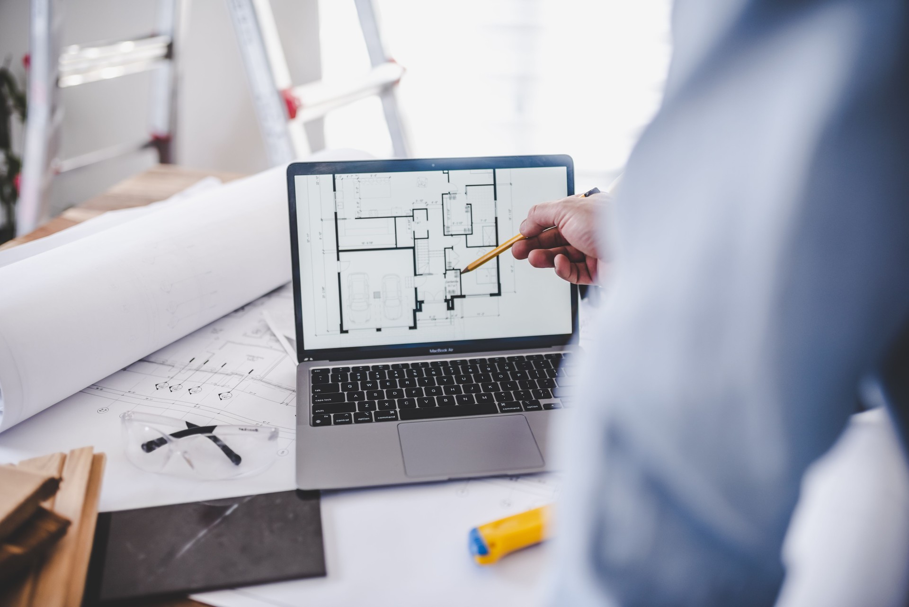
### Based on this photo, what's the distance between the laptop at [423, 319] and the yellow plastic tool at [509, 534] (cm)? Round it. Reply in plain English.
Close to 32 centimeters.

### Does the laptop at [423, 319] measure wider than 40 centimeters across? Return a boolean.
false

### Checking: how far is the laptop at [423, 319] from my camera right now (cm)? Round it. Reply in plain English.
Close to 93 centimeters.

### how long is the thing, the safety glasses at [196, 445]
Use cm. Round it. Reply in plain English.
around 14 centimeters

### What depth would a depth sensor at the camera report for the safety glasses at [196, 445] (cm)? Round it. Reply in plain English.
The depth is 76 centimeters.

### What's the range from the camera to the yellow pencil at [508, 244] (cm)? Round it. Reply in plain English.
Roughly 91 centimeters from the viewpoint.

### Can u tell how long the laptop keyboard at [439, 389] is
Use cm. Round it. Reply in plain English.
Looks like 27 centimeters.

